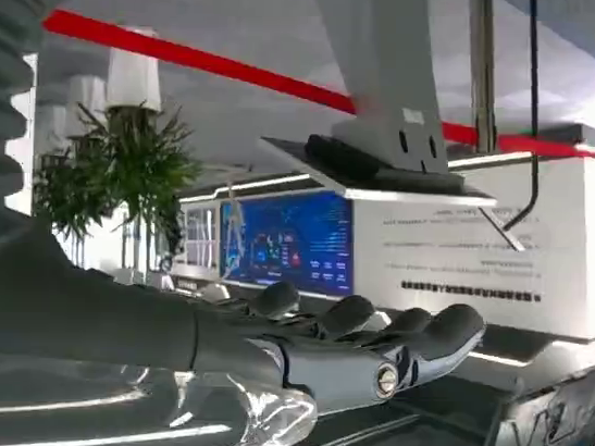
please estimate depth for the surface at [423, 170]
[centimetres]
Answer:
97.2 centimetres
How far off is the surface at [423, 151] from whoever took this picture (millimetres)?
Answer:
984 millimetres
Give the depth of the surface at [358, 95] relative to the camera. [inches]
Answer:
39.6 inches
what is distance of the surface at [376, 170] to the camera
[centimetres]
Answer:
95.2 centimetres
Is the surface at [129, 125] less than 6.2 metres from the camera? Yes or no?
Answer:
Yes
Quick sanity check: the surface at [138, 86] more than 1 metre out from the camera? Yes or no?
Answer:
Yes
